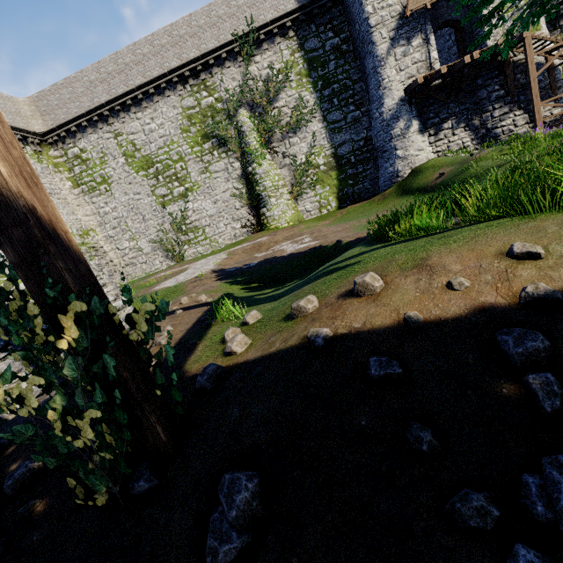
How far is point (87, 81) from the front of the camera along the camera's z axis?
21.0 meters

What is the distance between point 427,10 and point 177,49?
54.1 feet

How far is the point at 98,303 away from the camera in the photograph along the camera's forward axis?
1.70m

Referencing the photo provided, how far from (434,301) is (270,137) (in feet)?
74.8

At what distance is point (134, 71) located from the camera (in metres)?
20.7

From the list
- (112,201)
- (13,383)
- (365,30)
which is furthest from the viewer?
(112,201)

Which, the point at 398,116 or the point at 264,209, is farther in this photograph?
the point at 264,209

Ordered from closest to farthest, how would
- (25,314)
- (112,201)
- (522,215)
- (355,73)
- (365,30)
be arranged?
1. (25,314)
2. (522,215)
3. (365,30)
4. (355,73)
5. (112,201)

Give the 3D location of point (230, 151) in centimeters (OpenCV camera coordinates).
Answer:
(-409, -1032, 2239)

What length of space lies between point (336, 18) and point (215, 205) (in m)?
15.8

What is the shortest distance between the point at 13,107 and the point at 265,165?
61.1ft

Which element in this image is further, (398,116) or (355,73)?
(355,73)

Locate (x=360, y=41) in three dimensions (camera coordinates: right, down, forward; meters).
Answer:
(5.35, -16.29, 19.12)

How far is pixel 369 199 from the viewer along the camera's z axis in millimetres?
21656

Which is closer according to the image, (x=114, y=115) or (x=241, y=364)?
(x=241, y=364)

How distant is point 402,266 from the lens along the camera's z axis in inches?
119

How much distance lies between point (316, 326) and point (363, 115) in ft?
77.0

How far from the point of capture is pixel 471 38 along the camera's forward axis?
18.1m

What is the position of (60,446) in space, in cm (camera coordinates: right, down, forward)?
(-166, 123, 211)

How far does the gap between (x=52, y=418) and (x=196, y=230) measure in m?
23.5

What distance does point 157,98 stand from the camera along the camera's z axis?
21.5 metres

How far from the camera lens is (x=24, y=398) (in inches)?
78.9

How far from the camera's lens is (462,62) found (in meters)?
16.2
